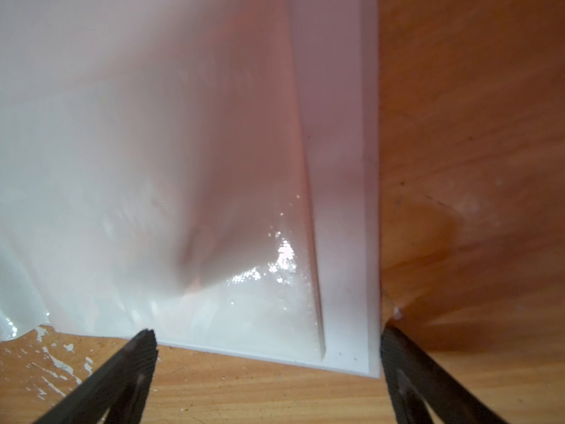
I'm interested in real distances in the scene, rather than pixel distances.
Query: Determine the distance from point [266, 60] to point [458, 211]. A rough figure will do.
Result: Measured in 3D, the distance from point [266, 60] to point [458, 211] is 3 in.
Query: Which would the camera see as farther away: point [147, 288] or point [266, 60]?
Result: Of point [147, 288] and point [266, 60], the more remote from the camera is point [147, 288].
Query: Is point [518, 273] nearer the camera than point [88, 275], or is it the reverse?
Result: Looking at point [518, 273] and point [88, 275], the camera sits closer to point [518, 273].
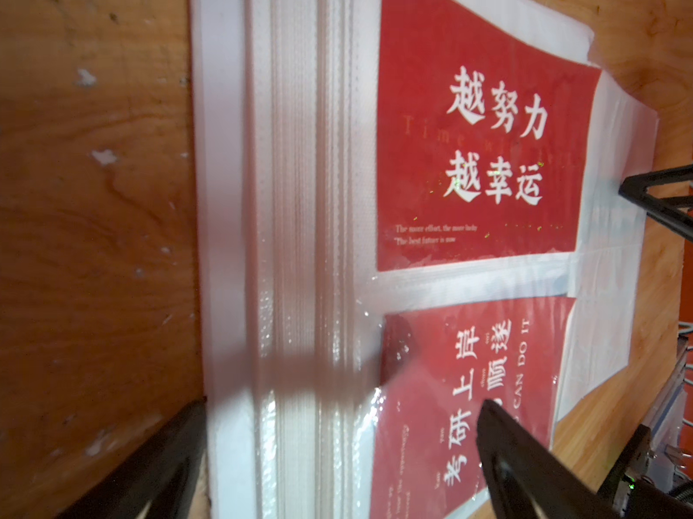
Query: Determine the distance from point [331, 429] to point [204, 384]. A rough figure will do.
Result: Measured in 3D, the distance from point [331, 429] to point [204, 384] is 2 in.
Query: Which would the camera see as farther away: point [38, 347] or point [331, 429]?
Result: Of point [38, 347] and point [331, 429], the more remote from the camera is point [331, 429].
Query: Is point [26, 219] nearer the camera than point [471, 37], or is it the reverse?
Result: Looking at point [26, 219] and point [471, 37], the camera sits closer to point [26, 219].
